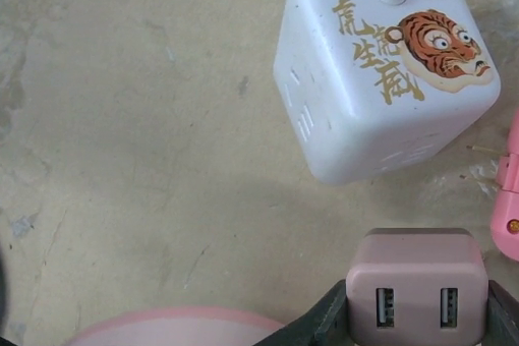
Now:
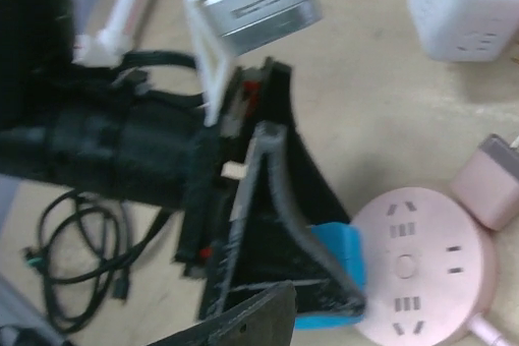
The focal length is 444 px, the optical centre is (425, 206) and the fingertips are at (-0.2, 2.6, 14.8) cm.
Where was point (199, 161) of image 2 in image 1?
out of view
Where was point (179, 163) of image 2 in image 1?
out of view
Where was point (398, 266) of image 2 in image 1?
out of view
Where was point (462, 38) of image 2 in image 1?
[371, 165]
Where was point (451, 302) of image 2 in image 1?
out of view
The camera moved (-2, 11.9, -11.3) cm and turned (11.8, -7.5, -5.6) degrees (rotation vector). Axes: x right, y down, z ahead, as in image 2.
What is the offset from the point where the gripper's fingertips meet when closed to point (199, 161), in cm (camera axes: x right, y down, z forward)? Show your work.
Match in image 1: out of view, so can't triangulate
Depth by eye ≈ 19.4 cm
Right of the camera = (x − centre x) × depth ÷ focal length = (199 − 425) × 19.4 ÷ 444 = -9.9 cm
Down from the camera = (y − centre y) × depth ÷ focal length = (161 − 206) × 19.4 ÷ 444 = -2.0 cm
Offset = (right, down, depth) − fingertips = (-9.9, -2.0, 19.4) − (-0.2, 2.6, 14.8) = (-9.7, -4.6, 4.6) cm
Between the fingers? no
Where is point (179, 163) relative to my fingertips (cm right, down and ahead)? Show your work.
Match in image 1: out of view, so can't triangulate
Depth by eye ≈ 20.3 cm
Right of the camera ≈ -11.4 cm
Down from the camera ≈ -2.0 cm
Offset = (right, down, depth) − fingertips = (-11.4, -2.0, 20.3) − (-0.2, 2.6, 14.8) = (-11.2, -4.6, 5.5) cm
Between the fingers? no
